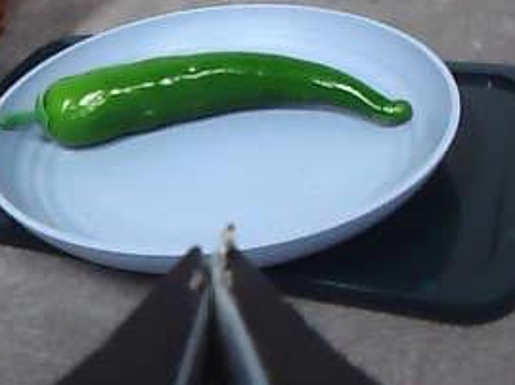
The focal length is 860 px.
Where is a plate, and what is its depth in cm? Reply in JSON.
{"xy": [301, 181], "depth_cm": 34.4}
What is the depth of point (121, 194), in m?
0.352
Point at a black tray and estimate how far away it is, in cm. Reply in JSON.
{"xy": [450, 257], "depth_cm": 29.7}
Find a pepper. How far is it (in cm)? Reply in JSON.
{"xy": [106, 104], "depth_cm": 37.2}
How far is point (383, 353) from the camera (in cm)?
27.1
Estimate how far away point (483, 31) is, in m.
0.441
